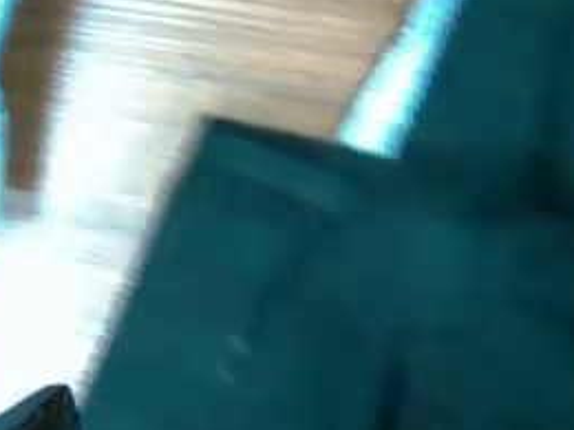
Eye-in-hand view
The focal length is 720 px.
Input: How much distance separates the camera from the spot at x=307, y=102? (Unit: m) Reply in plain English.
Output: Looks like 0.225 m.
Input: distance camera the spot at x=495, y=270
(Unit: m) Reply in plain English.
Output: Somewhere near 0.234 m.
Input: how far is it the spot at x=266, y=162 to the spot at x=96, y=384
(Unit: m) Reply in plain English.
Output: About 0.088 m.
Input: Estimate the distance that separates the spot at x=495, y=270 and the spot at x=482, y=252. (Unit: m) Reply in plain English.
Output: My estimate is 0.008 m.
